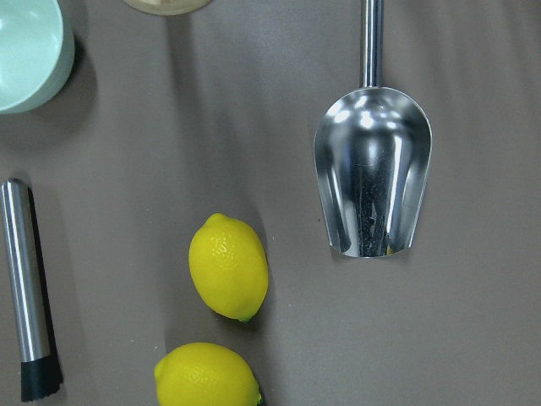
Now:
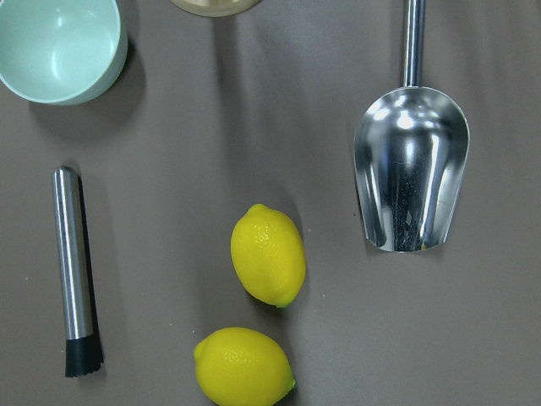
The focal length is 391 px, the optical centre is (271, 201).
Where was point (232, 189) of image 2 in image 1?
[191, 197]
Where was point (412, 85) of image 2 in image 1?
[372, 86]
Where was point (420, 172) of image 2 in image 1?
[384, 174]
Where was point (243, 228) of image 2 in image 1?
[200, 241]
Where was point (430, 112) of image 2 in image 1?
[392, 113]
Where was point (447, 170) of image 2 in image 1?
[411, 172]
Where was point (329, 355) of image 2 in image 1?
[297, 366]
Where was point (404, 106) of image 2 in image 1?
[365, 107]
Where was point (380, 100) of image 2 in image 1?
[340, 101]
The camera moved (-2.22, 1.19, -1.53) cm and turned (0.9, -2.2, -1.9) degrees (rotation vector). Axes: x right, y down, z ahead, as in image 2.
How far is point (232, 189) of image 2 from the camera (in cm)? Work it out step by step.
Match in image 1: (191, 197)
Lens distortion: small
Without the rotation = (191, 197) rotated by (-0.9, 2.2, 1.9) degrees = (207, 201)
Disparity in x = 207 - 232 = -25 px
Pixels from centre = 207 - 271 = -64 px
Depth = (focal length × move right - pixels from centre × move ahead) / disparity = (391 × (-2.22) - (-64) × (-1.53)) / (-25) = (-868.02 - 97.92) / (-25) = -965.94 / (-25) = 38.6 cm
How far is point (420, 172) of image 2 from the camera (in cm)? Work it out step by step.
Match in image 1: (384, 174)
Lens distortion: small
Without the rotation = (384, 174) rotated by (-0.9, 2.2, 1.9) degrees = (401, 184)
Disparity in x = 401 - 420 = -19 px
Pixels from centre = 401 - 271 = 130 px
Depth = (focal length × move right - pixels from centre × move ahead) / disparity = (391 × (-2.22) - 130 × (-1.53)) / (-19) = (-868.02 - (-198.9)) / (-19) = -669.12 / (-19) = 35.2 cm
